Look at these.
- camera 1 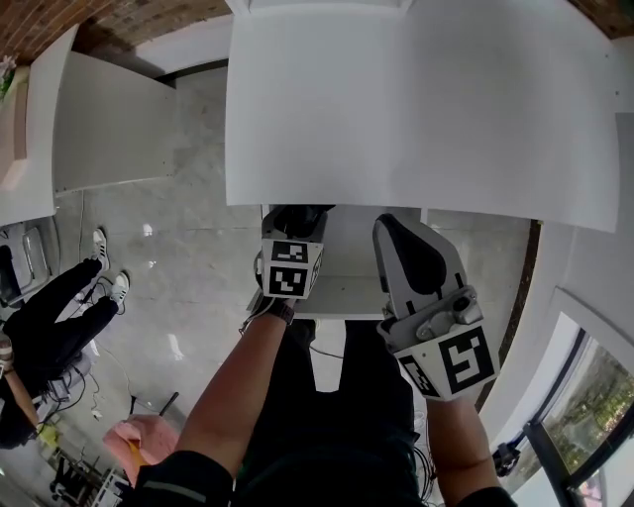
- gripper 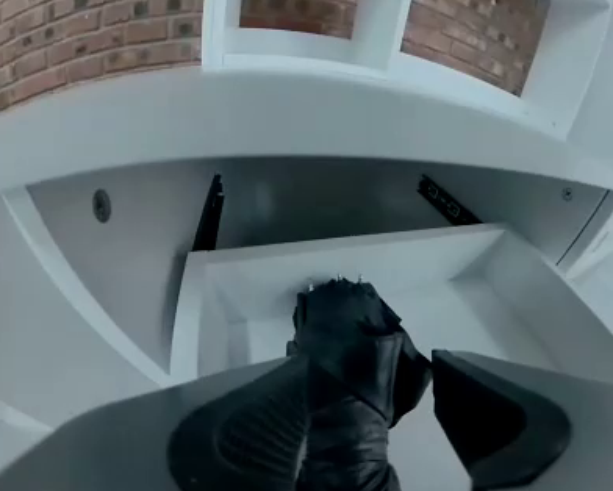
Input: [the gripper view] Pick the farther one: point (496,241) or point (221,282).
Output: point (496,241)
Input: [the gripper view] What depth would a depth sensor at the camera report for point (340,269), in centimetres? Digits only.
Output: 19.5
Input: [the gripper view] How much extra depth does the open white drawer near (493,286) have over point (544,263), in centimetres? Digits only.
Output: 7.1
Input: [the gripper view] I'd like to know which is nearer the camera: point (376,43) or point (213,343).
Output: point (213,343)
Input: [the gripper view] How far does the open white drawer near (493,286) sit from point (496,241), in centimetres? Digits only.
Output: 6.4
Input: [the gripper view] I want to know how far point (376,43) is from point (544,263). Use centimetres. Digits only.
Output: 43.5
